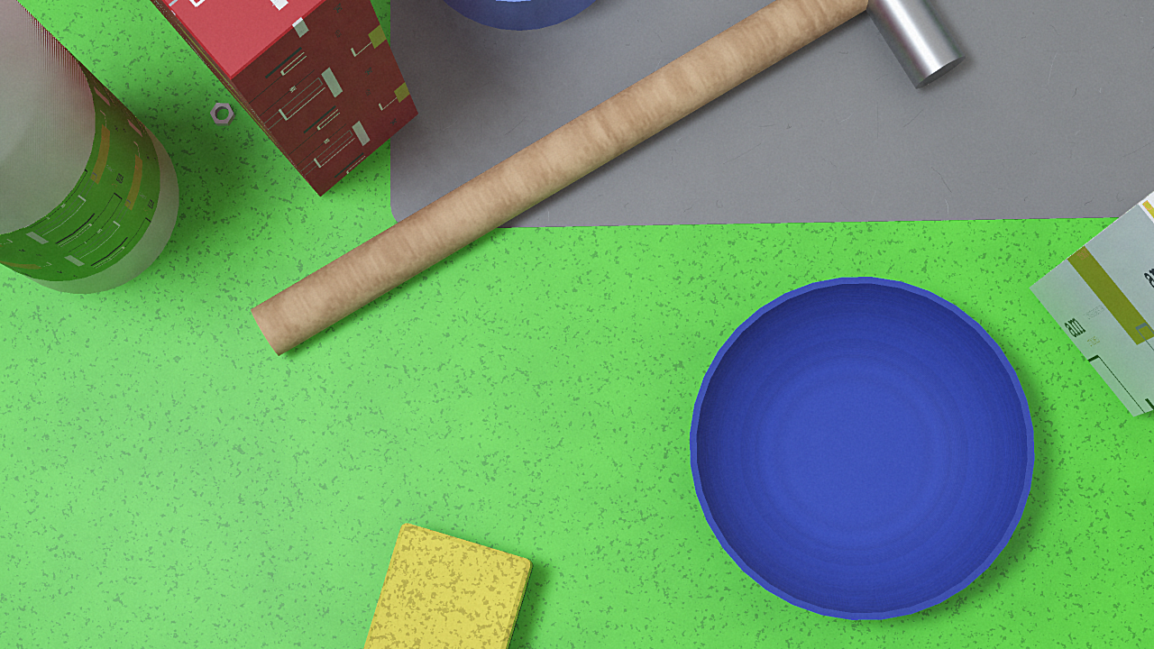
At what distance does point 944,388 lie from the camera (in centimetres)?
94.4

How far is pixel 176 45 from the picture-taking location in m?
0.98

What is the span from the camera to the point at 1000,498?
92.0 centimetres

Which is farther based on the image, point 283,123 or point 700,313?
point 700,313

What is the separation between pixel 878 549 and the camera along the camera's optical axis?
3.077ft

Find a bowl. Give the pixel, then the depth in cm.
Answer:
(862, 448), 94.7 cm

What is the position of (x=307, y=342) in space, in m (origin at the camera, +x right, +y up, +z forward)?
(-0.123, -0.008, 0.963)

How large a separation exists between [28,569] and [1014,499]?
44.1 cm

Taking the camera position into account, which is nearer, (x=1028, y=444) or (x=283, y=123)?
(x=283, y=123)

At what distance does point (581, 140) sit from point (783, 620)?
0.766 ft

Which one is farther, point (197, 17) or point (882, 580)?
point (882, 580)

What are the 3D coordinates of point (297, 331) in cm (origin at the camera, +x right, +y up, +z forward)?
(-12.5, -0.3, 94.1)

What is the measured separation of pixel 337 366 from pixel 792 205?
221mm

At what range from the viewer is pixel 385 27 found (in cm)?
98.1

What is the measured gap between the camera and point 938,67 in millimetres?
945

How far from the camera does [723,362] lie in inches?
36.28

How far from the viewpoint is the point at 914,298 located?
36.34 inches

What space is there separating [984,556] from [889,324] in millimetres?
112
